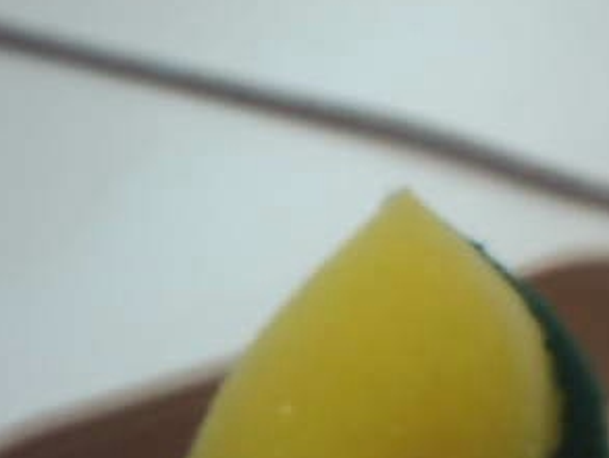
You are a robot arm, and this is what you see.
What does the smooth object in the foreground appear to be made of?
Possibly rubber or soft plastic
Determine whether the spot at (364, 334) is positioned at a distance of less than 4 cm from the camera. Return JSON.
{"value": false}
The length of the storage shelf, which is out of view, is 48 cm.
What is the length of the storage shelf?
The storage shelf is 48 cm long.
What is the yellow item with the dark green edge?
It cannot be identified with certainty, but it is a smooth, tapered object with a dark green part along its right side.
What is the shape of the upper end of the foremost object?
The upper end tapers to a blunt point.
